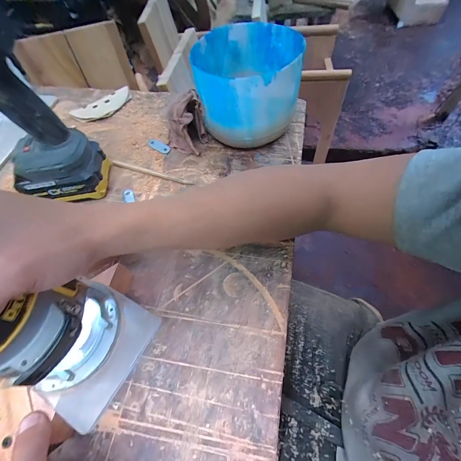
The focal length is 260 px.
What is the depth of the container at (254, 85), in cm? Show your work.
Edges: (247, 22), (247, 148)
Physical size ≈ 19.0 cm
Size in pixels = 148 - 22 = 126 px
Depth = focal length · physical size / size in pixels = 260 · 19.0 / 126 = 39.2 cm
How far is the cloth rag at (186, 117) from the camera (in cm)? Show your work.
Edges: (191, 89), (196, 155)
Physical size ≈ 10.2 cm
Size in pixels = √((196 - 191)² + (155 - 89)²) = 66 px
Depth = focal length · physical size / size in pixels = 260 · 10.2 / 66 = 40.2 cm
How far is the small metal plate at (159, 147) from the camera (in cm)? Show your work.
Edges: (148, 141), (169, 152)
Physical size ≈ 4.0 cm
Size in pixels = √((169 - 148)² + (152 - 141)²) = 24 px
Depth = focal length · physical size / size in pixels = 260 · 4.0 / 24 = 43.3 cm
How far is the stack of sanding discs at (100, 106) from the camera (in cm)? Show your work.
Edges: (72, 116), (130, 90)
Physical size ≈ 12.1 cm
Size in pixels = √((130 - 72)² + (116 - 90)²) = 64 px
Depth = focal length · physical size / size in pixels = 260 · 12.1 / 64 = 49.2 cm
